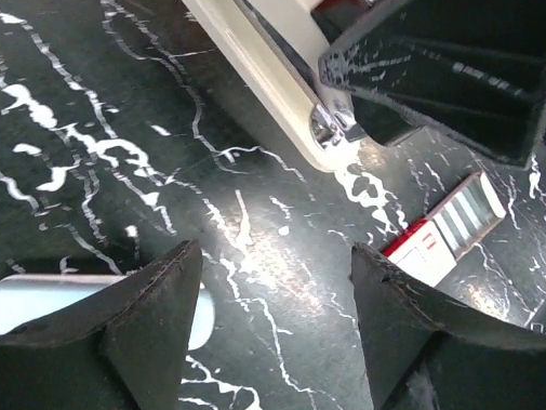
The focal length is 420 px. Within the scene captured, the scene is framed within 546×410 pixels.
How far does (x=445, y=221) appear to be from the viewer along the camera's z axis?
0.297 metres

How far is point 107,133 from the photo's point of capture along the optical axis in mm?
233

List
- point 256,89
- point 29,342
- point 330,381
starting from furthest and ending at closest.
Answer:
point 330,381
point 256,89
point 29,342

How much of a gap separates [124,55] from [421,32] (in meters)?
0.174

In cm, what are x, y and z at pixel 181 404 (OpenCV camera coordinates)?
(-5.3, 11.5, 24.4)

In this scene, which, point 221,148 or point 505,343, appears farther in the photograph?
point 221,148

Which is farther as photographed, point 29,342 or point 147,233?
point 147,233

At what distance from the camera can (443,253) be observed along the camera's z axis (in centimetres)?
29.3

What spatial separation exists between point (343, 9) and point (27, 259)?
0.195 metres

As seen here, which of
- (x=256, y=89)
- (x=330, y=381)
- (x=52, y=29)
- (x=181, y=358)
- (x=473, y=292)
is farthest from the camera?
(x=473, y=292)

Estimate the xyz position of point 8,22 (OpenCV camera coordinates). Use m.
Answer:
(-0.138, -0.096, 0.218)

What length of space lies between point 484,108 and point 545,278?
284 mm

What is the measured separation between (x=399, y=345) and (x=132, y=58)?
0.214 metres

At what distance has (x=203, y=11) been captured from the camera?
0.580 ft

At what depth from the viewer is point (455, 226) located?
300 mm

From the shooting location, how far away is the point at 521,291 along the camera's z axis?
331 mm

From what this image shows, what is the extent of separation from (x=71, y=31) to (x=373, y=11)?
0.567 ft

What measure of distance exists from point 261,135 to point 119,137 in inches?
3.27

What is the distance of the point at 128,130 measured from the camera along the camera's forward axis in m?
0.237

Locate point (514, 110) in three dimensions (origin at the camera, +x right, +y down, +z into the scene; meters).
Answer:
(0.067, -0.026, 0.115)

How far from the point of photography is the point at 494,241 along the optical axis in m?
0.322

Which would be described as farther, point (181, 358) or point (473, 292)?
point (473, 292)

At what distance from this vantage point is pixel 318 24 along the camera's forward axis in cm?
15.2
